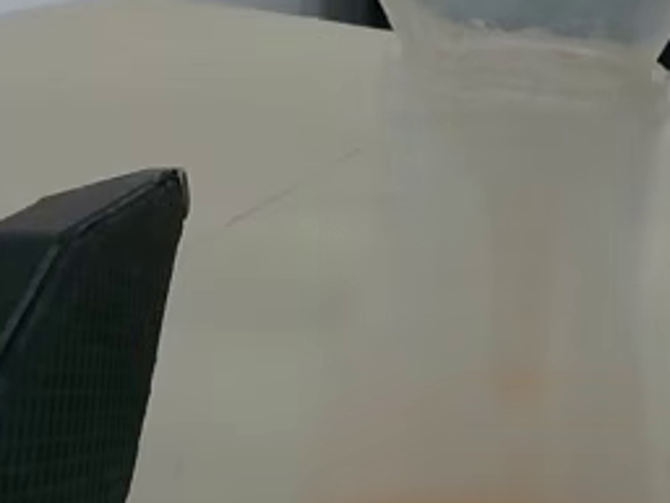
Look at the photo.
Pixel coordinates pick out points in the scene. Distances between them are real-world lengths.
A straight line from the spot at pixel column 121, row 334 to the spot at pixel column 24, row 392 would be 1.7 cm long.
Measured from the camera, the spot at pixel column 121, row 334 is 8.6 cm away.
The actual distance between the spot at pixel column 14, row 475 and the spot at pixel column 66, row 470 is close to 0.7 cm.
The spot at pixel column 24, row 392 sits 6.9 cm from the camera.
